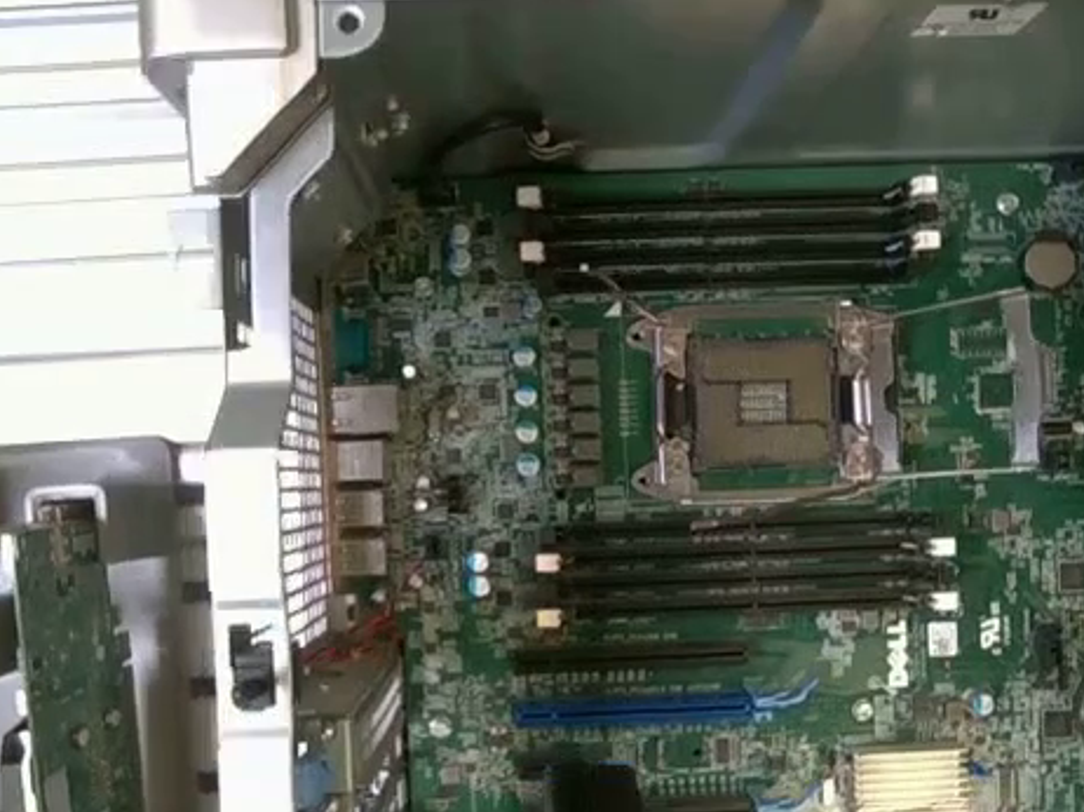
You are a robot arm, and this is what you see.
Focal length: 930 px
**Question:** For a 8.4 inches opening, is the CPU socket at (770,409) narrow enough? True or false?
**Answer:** True.

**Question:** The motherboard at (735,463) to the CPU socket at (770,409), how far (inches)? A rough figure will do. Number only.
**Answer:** 1

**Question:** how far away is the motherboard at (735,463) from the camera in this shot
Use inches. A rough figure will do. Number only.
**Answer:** 14

